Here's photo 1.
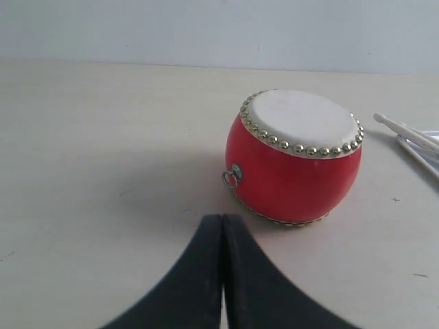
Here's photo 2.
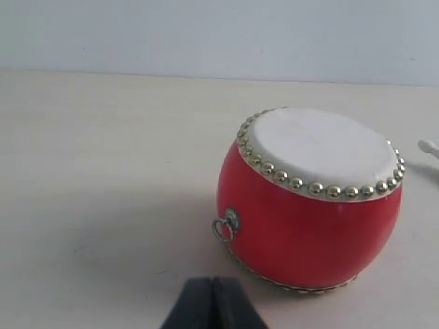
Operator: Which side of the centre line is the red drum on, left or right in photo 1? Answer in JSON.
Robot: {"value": "right"}
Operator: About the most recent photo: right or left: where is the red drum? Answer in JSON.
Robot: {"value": "right"}
